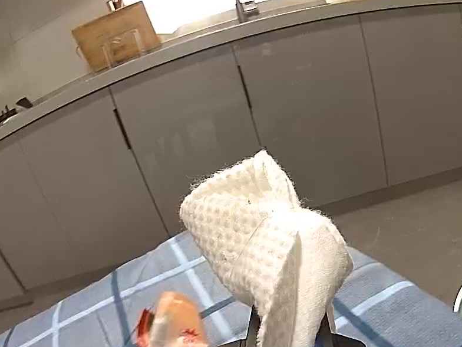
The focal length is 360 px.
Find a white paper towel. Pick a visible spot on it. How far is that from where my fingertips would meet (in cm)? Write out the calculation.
Where the fingertips would meet: at (281, 316), depth ≈ 13.1 cm
White paper towel: at (281, 259), depth ≈ 10.7 cm
Forward = object depth - fingertip depth = 10.7 - 13.1 = -2.4 cm
Right of the fingertips ≈ 0.0 cm
Down from the fingertips ≈ -2.4 cm
Distance = √(forward² + right² + down²) = √((-2.4)² + 0.0² + (-2.4)²) = 3.4 cm
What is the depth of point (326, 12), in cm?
100.7
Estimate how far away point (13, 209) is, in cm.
117.1
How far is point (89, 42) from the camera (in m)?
1.29
